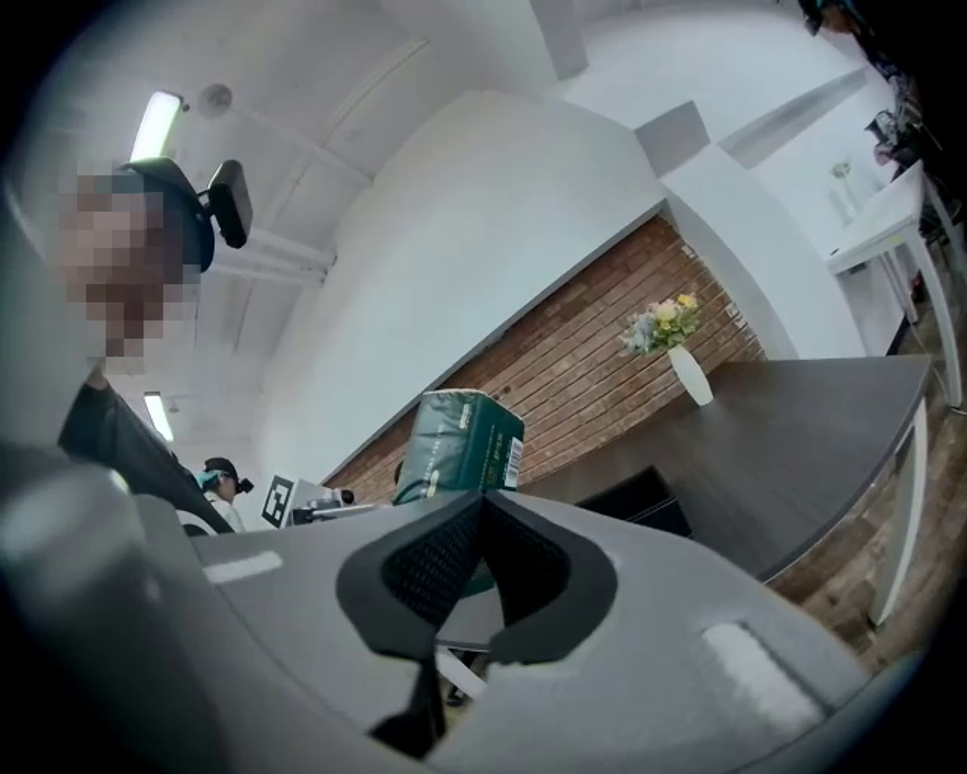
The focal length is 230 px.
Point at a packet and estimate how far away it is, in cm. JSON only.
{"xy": [470, 439], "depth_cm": 15.8}
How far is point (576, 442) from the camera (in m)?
0.961
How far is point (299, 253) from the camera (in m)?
1.272
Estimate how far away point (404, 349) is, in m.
1.170
